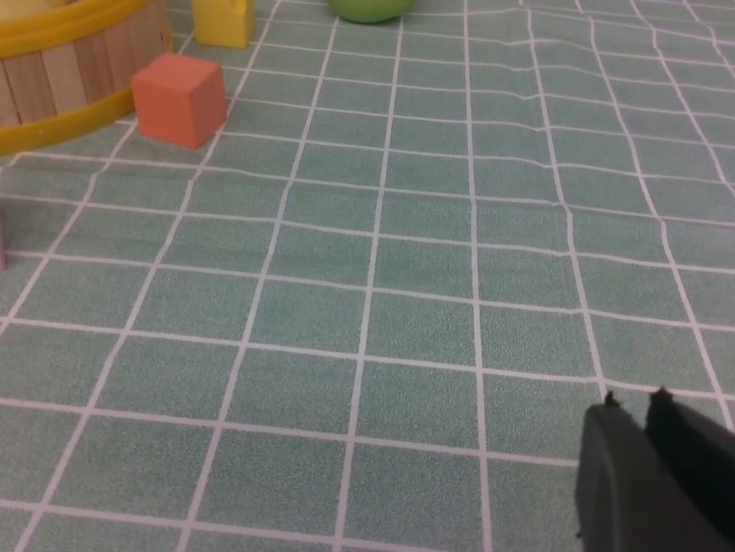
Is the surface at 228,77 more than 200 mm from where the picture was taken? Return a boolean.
true
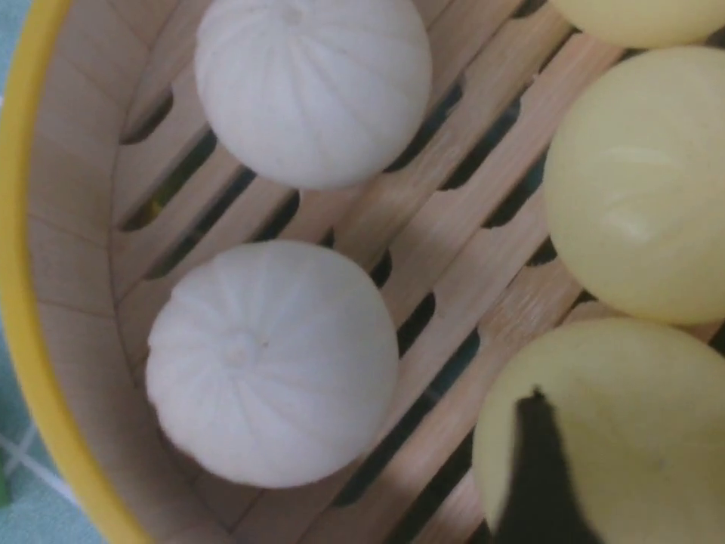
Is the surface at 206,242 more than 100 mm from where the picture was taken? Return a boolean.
true
